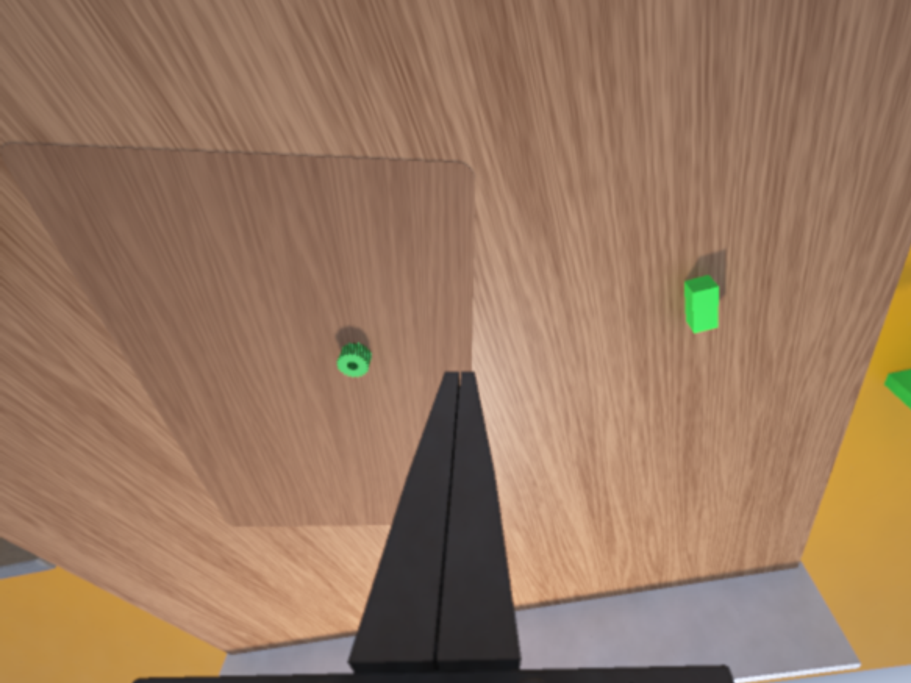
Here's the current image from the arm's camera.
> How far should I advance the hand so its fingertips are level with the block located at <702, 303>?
0.218m
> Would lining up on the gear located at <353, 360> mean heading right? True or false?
False
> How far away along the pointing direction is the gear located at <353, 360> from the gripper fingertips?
0.212m
